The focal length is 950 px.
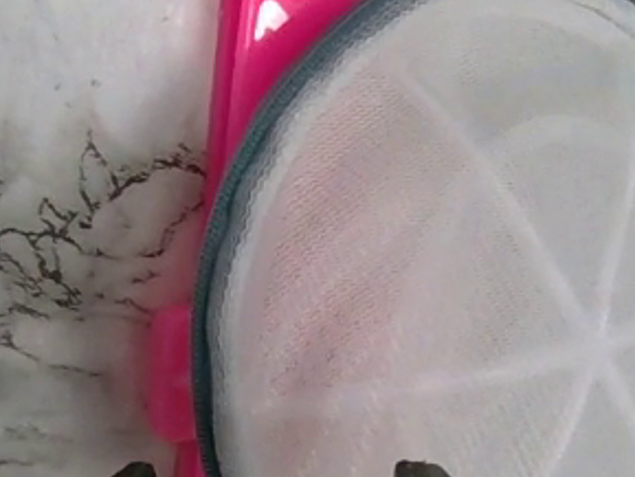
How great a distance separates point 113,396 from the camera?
17.4cm

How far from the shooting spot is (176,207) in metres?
0.173

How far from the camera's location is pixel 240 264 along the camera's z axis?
0.506 feet

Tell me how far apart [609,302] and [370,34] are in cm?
7.2

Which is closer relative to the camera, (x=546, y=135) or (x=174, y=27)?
(x=174, y=27)

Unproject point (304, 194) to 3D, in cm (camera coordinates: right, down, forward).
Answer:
(-0.2, -0.7, 16.0)

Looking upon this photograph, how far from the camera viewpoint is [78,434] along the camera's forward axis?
0.561 feet

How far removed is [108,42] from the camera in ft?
0.518

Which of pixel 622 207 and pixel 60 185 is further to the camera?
pixel 622 207

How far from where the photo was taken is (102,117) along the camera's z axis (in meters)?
0.160

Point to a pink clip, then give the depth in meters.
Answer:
[249, 64], 0.168 meters

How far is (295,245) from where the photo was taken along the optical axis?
0.521 ft

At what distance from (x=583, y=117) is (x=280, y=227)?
0.074 m

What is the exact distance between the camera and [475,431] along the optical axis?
0.576ft

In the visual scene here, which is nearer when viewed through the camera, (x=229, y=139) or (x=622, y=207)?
(x=229, y=139)

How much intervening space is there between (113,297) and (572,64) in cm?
10.4

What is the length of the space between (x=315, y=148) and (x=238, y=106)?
0.017 metres

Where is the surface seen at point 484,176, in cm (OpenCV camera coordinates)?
(3.1, -1.1, 17.7)
